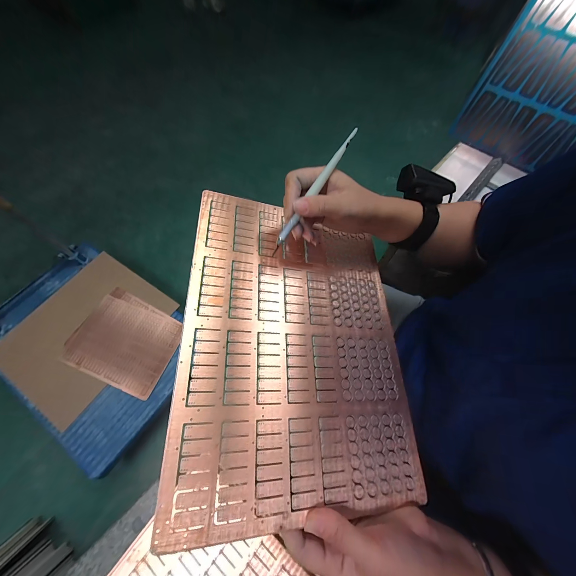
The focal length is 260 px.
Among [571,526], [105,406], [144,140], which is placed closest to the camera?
[571,526]

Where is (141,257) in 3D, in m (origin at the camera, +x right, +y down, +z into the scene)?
(-0.669, -0.136, 1.160)

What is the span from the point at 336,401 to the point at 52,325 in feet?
3.27

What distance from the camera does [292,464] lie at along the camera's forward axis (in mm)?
223

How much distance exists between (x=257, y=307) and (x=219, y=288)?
1.78 inches

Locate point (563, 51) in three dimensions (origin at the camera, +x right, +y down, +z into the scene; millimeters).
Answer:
(585, -502, 542)

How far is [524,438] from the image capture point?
19.2cm

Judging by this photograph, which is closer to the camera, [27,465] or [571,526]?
[571,526]

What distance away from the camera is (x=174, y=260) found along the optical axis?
1204 millimetres

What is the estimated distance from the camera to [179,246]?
1203 millimetres

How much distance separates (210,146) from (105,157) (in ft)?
1.98

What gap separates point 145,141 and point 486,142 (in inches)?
61.66

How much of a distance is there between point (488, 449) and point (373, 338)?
0.450ft

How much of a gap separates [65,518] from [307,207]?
1115mm

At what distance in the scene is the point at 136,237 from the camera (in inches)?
44.52

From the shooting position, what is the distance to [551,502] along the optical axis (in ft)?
0.57

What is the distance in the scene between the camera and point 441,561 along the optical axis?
0.667ft

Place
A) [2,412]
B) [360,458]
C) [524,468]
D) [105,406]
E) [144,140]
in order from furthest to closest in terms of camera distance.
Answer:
[144,140], [2,412], [105,406], [360,458], [524,468]

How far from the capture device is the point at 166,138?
1.39 m

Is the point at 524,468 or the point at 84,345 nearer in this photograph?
the point at 524,468

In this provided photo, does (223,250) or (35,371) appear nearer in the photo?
(223,250)

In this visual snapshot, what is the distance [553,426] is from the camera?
0.18m

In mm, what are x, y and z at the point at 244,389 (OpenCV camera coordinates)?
(-40, 94, 235)
